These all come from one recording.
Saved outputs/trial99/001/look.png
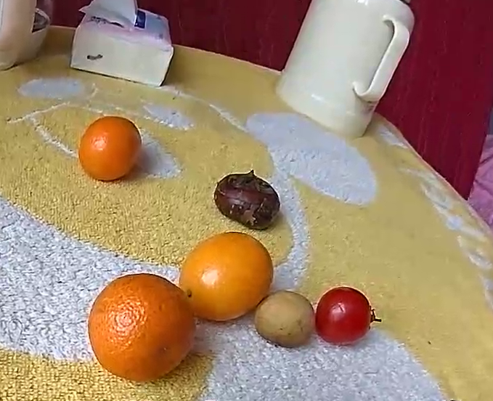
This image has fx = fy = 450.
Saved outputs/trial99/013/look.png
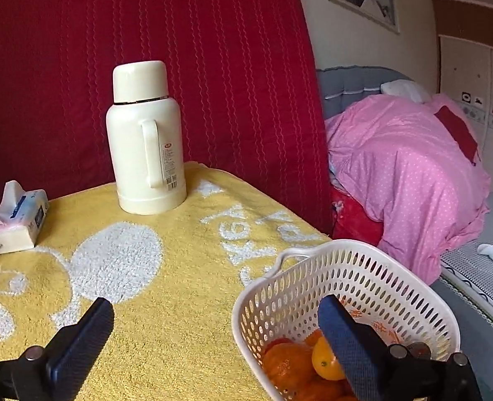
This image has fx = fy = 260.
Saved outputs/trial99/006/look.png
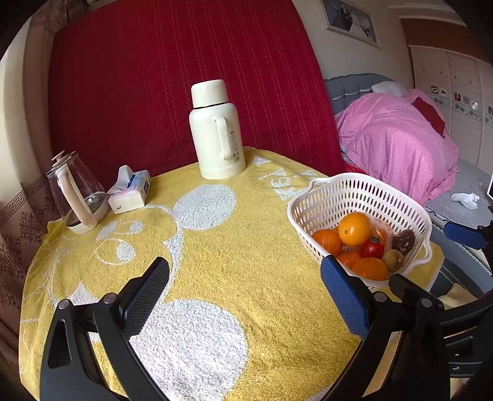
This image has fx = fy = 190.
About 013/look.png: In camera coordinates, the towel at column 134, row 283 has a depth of 26.2 centimeters.
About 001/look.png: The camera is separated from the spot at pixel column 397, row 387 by 21.1 centimeters.
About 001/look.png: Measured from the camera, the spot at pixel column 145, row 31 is 40.7 centimeters away.
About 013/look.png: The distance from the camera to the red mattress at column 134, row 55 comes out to 75.4 centimeters.
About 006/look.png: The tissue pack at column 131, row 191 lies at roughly 38.4 centimeters from the camera.
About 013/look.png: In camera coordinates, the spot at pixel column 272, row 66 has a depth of 100.5 centimeters.
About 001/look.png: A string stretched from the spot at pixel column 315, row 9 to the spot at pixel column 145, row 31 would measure 20.8 centimeters.
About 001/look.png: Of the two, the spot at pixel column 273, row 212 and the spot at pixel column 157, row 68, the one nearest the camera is the spot at pixel column 273, row 212.
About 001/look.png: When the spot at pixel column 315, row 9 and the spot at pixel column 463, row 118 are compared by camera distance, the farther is the spot at pixel column 463, row 118.
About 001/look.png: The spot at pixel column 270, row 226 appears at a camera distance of 28.6 centimeters.
